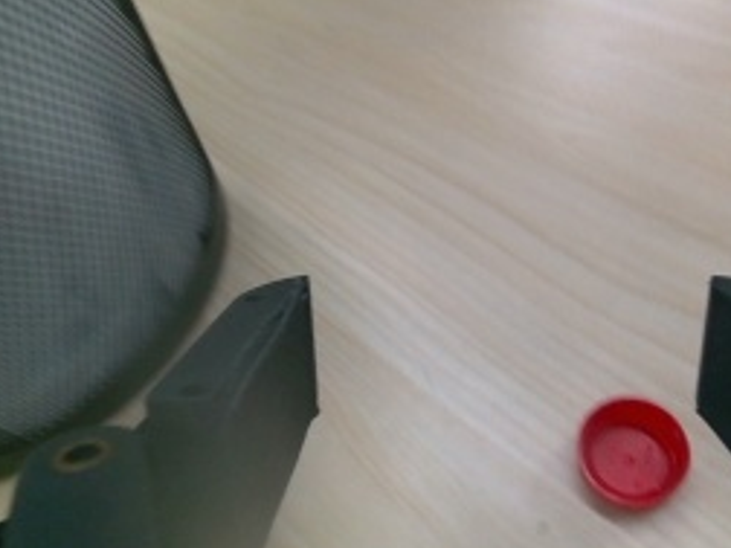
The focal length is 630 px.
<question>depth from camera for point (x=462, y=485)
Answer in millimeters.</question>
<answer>195 millimeters</answer>
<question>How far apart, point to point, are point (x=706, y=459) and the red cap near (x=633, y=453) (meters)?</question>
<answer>0.022 meters</answer>
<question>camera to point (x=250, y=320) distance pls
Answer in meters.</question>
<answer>0.090 meters</answer>
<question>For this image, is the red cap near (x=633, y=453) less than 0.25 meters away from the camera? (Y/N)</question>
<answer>Y</answer>
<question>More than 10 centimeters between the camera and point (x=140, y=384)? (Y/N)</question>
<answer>Y</answer>
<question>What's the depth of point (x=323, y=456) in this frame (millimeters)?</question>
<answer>212 millimeters</answer>
